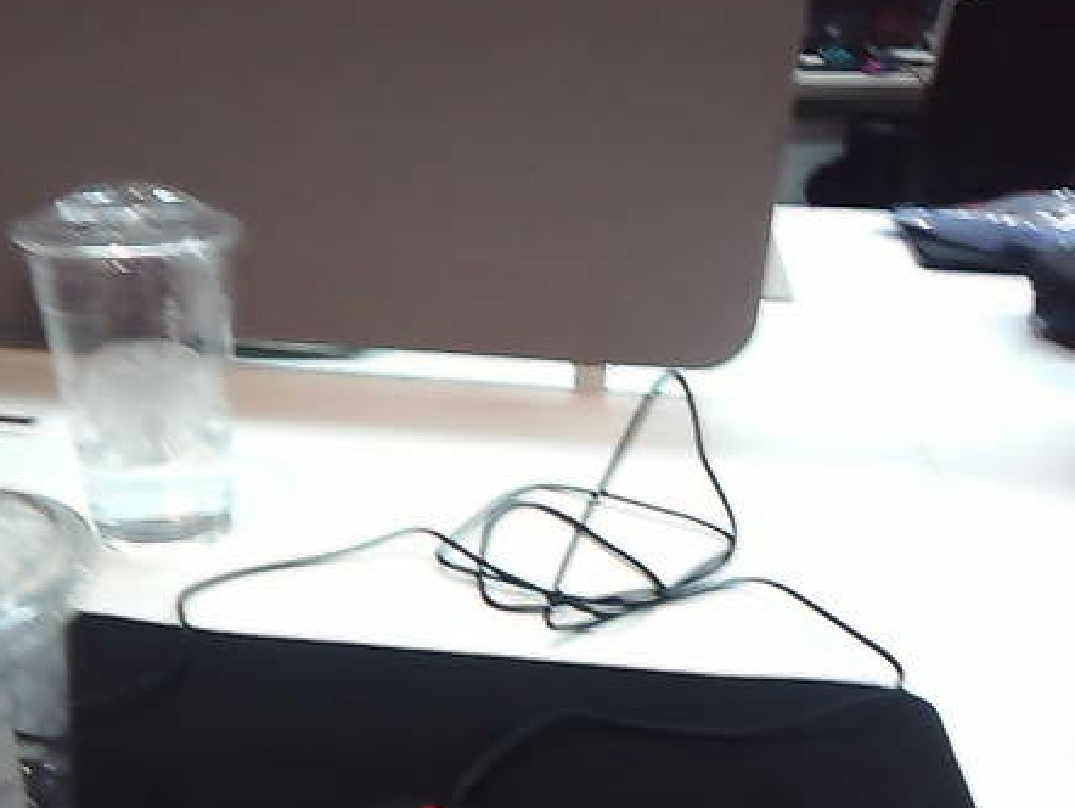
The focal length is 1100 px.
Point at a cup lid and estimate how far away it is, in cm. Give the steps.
Pixel: (137, 217)
Edges: (15, 222), (229, 214)
Apparent span = √((229 - 15)² + (222 - 214)²) = 214 px
Actual span ≈ 8.8 cm
Depth = focal length × actual span / apparent span = 1100 × 8.8 / 214 = 45.2 cm
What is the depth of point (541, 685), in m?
0.41
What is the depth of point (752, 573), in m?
0.50
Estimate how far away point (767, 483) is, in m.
0.60
